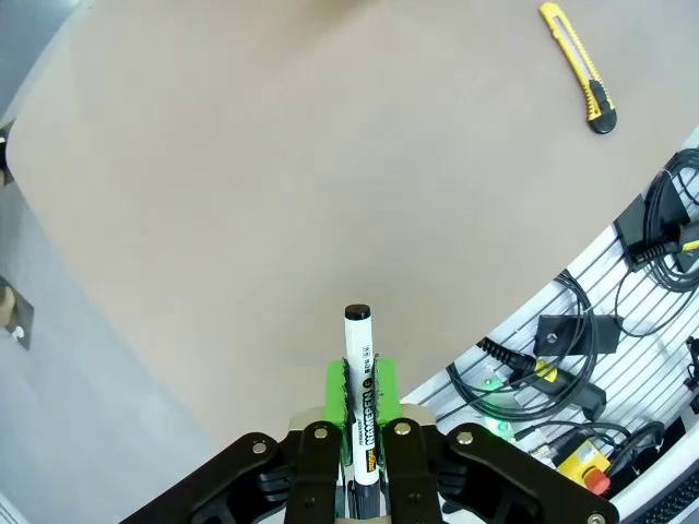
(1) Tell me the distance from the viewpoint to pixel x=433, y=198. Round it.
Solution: 0.36 m
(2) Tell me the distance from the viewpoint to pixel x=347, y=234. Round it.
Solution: 0.37 m
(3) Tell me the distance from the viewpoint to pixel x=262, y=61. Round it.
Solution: 0.34 m
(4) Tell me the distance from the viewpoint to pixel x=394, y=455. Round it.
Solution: 0.09 m
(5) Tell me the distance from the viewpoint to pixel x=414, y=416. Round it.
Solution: 0.11 m
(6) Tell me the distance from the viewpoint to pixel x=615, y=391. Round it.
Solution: 0.54 m
